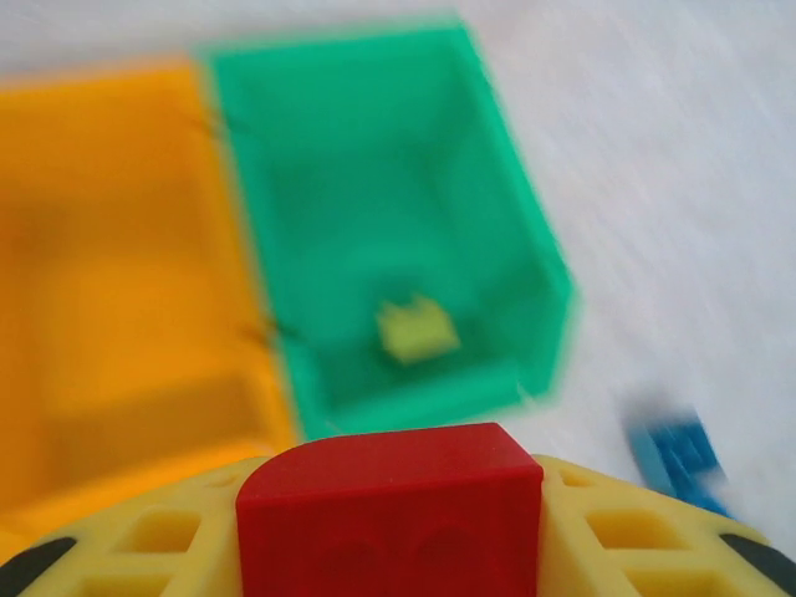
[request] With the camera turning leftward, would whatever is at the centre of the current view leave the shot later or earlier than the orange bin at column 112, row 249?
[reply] earlier
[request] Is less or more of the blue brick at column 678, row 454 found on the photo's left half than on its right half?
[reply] less
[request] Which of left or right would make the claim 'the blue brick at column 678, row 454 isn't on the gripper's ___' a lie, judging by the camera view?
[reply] right
